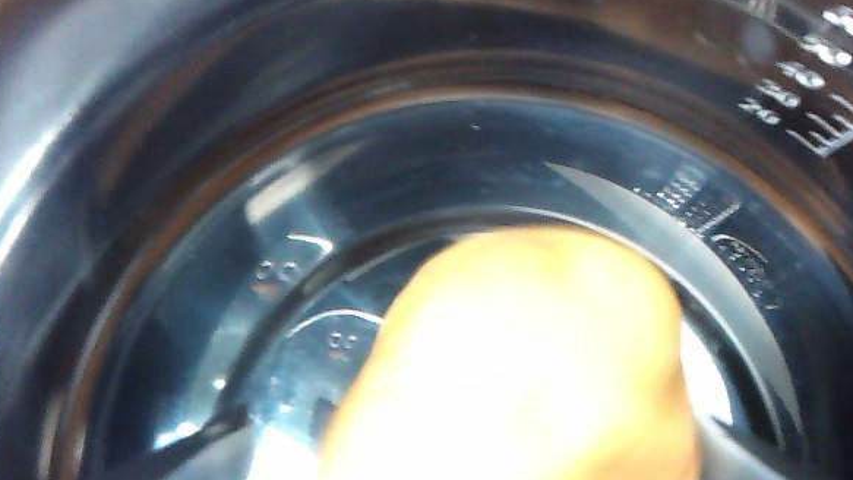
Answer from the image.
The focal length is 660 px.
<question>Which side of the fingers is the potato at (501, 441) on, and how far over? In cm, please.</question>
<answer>right by 0.4</answer>
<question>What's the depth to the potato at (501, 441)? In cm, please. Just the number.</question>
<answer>9.0</answer>
